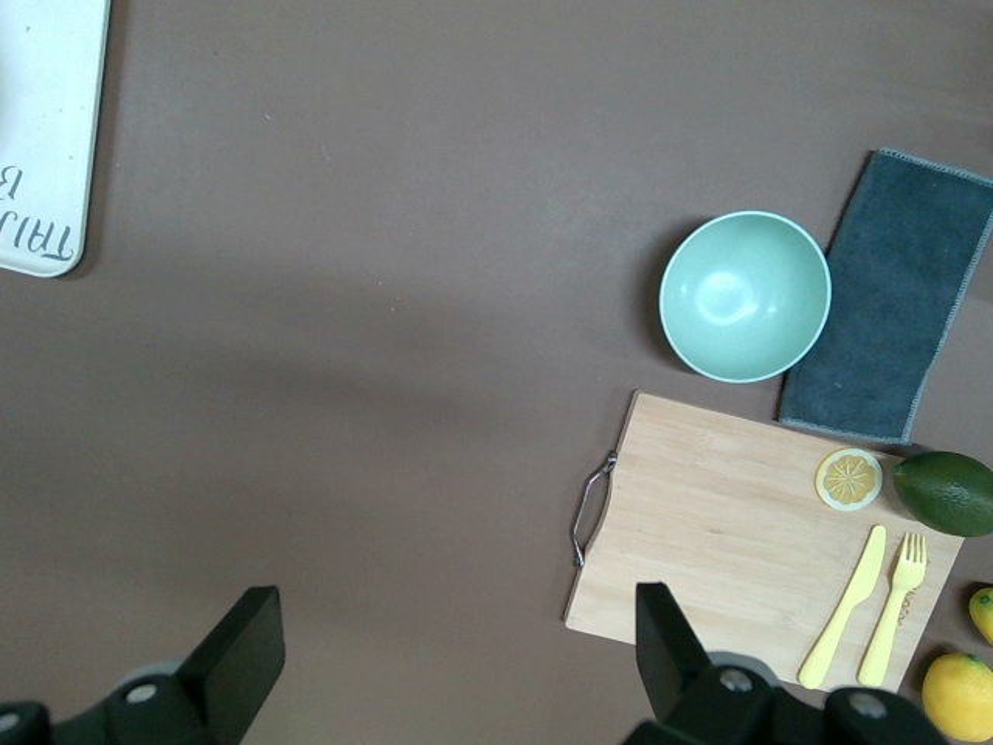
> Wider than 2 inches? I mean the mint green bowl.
yep
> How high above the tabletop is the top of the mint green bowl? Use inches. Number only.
1.7
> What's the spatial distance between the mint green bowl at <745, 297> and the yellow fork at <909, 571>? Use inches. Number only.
11.8
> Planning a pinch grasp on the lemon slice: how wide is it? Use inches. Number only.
2.3
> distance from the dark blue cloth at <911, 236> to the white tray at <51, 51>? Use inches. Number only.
28.7
